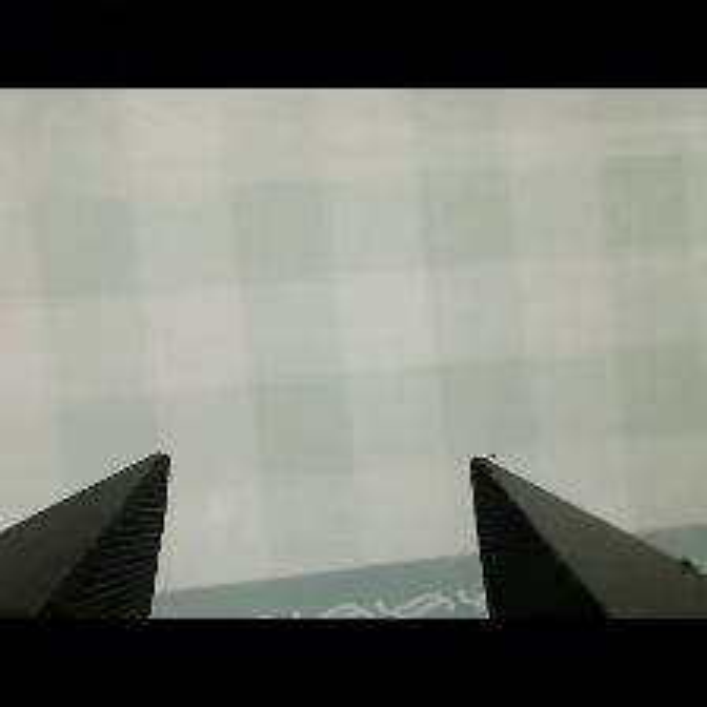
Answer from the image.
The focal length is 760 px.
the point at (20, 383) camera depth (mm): 300
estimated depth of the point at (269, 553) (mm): 310
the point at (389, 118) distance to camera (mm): 314
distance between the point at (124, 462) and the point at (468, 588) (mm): 152
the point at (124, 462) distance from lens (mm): 305
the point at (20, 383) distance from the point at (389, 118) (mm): 184
